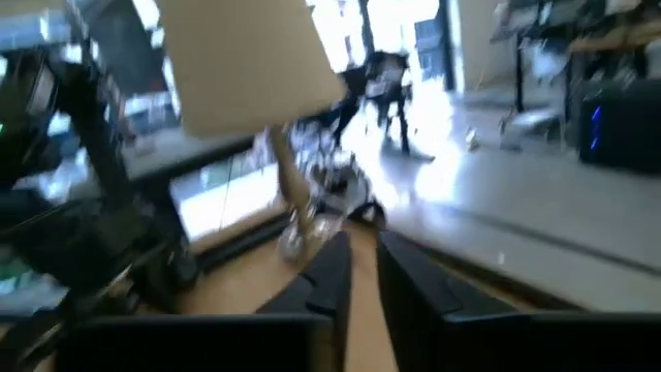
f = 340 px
Can you tell how far pixel (443, 127) is from the camera? No need to be exact. Answer: about 14 feet
Which is at a greater distance from the camera, pixel (551, 50) or pixel (354, 53)? Answer: pixel (354, 53)
So how far away from us is pixel (525, 29) in this picture? No need to be exact. Answer: about 12 feet
For this image, determine the depth of pixel (598, 235). No need to be exact. Answer: about 6 feet
Estimate how far from the lens pixel (461, 29) is. No need to be exact. Answer: about 15 feet
Not the pixel distance, the real one: how far is pixel (443, 127) from pixel (461, 29)? No need to be exact. Answer: about 5 feet
Distance, pixel (368, 348) to pixel (525, 29)? No need to be exact. Answer: about 14 feet
